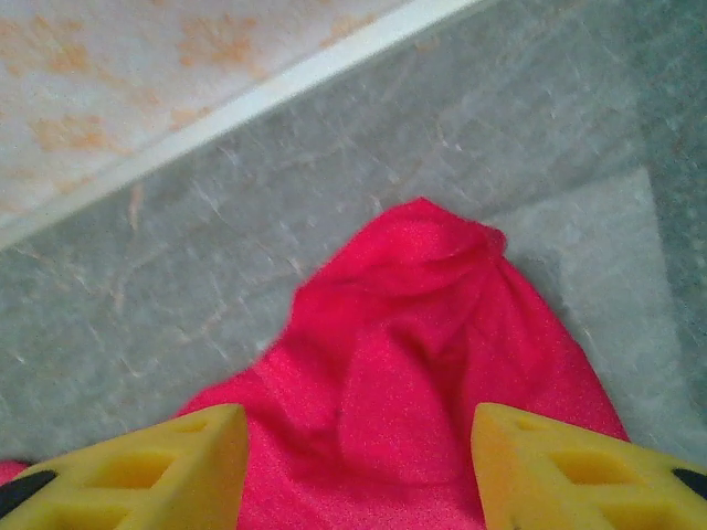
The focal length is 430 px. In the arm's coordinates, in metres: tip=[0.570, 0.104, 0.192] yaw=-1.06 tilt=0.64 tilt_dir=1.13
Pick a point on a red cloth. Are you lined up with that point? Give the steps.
Red cloth: pixel (418, 326)
Spot straight below the gripper: (469, 340)
Offset right in the picture ≈ -0.024 m
Offset up in the picture ≈ 0.009 m
Picture right, in the arm's axes = (cos(yaw), sin(yaw)) = (cos(-1.06), sin(-1.06)) = (0.489, -0.872)
Picture up, in the arm's axes = (-sin(yaw), cos(yaw)) = (0.872, 0.489)
Move = offset right * picture right + offset up * picture up = -0.024 * (0.489, -0.872) + 0.009 * (0.872, 0.489) = (-0.004, 0.025) m
Target = tip + move = (0.570, 0.104) + (-0.004, 0.025) = (0.566, 0.129) m
Length of the move = sqrt((-0.004)^2 + 0.025^2) = 0.025 m
Lined up (within 0.02 m)? 0.025 >= 0.02, so no
